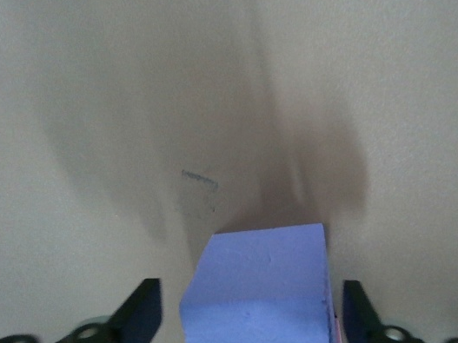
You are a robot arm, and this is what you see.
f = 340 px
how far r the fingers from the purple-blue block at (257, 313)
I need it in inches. 1.8 in.
